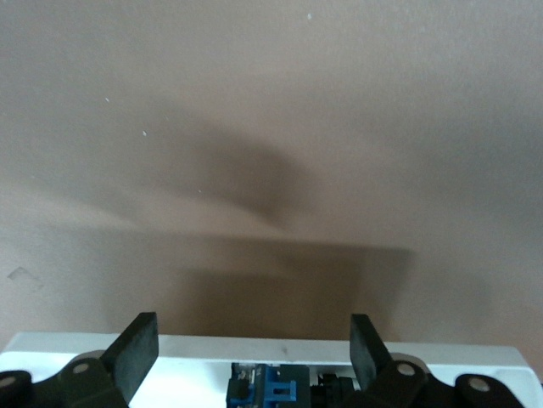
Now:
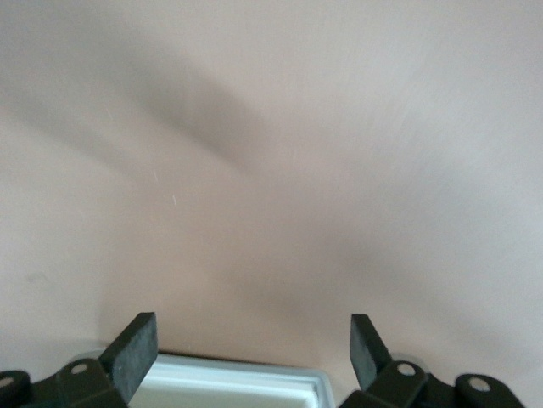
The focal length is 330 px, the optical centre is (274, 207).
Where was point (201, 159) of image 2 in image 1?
[165, 58]
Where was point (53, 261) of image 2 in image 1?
[28, 251]
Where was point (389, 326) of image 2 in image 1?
[502, 289]
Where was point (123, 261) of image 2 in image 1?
[109, 239]
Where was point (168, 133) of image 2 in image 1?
[104, 22]
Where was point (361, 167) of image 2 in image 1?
[430, 16]
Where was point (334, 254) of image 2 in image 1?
[402, 186]
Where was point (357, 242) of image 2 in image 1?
[438, 160]
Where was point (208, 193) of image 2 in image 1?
[190, 115]
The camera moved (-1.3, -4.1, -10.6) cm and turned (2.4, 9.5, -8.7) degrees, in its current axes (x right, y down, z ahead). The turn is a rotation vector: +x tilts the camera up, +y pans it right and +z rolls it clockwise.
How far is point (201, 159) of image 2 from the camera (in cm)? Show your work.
Same point in image 1: (165, 58)
Lens distortion: small
Without the rotation = (165, 58) rotated by (-2.4, -9.5, 8.7) degrees = (128, 46)
Parallax in y = 46 − 159 = -113 px
Pixels from centre = 46 − 207 = -161 px
Depth = (focal length × move down − pixels from centre × move ahead) / parallax = (330 × (-4.1) − (-161) × (-10.6)) / (-113) = (-1353 − 1706.6) / (-113) = -3059.6 / (-113) = 27.1 cm
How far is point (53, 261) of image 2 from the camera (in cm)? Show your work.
Same point in image 1: (28, 251)
Lens distortion: small
Without the rotation = (28, 251) rotated by (-2.4, -9.5, 8.7) degrees = (-77, 225)
Parallax in x = -77 − 53 = -130 px
Pixels from centre = -77 − 274 = -351 px
Depth = (focal length × move right − pixels from centre × move ahead) / parallax = (330 × (-1.3) − (-351) × (-10.6)) / (-130) = (-429 − 3720.6) / (-130) = -4149.6 / (-130) = 31.9 cm
